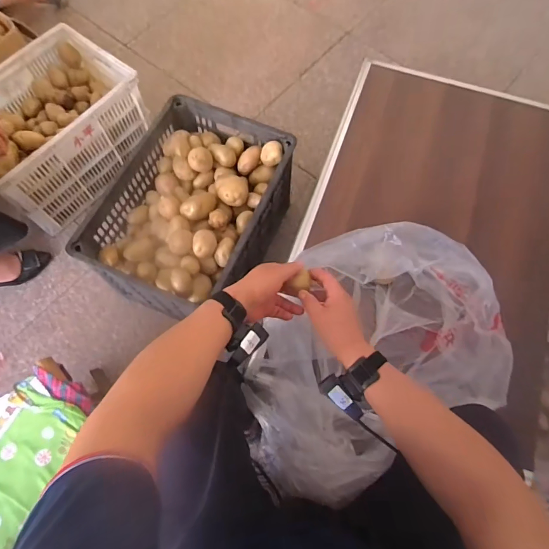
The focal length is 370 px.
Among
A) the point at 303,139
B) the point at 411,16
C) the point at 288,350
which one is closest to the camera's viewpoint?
the point at 288,350

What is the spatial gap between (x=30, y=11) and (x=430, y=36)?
152.2 cm

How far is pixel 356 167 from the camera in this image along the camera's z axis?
88.8 cm

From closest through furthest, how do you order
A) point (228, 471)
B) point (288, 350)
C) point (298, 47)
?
point (228, 471) → point (288, 350) → point (298, 47)

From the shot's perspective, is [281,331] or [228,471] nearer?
[228,471]

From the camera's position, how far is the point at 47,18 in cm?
143.0

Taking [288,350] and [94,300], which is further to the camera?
[94,300]

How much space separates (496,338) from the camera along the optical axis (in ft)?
2.12

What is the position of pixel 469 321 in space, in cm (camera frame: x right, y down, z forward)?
(33.3, 8.0, 63.5)

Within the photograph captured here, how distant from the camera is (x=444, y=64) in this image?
1408 mm

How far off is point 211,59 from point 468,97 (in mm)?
908

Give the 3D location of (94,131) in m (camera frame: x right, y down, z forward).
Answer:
(-0.488, -0.387, 1.007)

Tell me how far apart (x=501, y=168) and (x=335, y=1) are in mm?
1110

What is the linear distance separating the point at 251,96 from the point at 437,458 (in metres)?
1.24

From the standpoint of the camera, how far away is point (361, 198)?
86.1 centimetres

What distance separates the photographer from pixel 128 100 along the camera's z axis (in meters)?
1.03

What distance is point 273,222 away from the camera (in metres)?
1.06

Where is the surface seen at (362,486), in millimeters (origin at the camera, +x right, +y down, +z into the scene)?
(138, 333, 584)

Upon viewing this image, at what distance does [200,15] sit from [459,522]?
1742mm

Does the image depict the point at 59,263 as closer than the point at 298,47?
Yes

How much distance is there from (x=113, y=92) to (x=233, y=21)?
0.75m

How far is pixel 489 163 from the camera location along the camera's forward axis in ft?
2.92

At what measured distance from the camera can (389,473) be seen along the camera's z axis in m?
0.57
